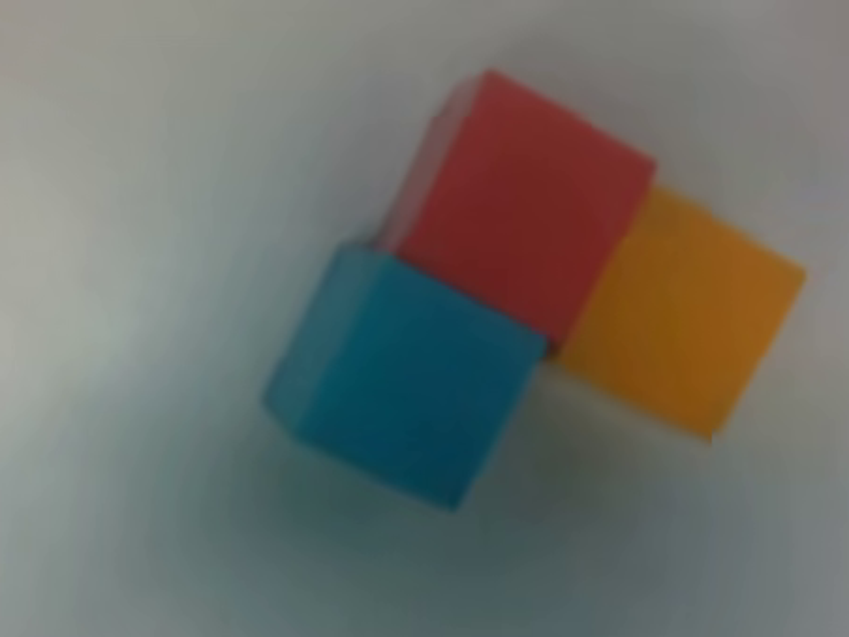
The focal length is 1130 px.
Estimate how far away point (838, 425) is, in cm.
28.6
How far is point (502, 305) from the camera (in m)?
0.22
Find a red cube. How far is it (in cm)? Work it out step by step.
Location: (538, 194)
Edges: (465, 293), (567, 108)
Span in pixels = √((567 − 465)² + (293 − 108)²) = 211 px
Real span ≈ 4.0 cm
Distance = focal length × real span ÷ span in pixels = 1130 × 4.0 ÷ 211 = 21.4 cm
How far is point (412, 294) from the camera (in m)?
0.22
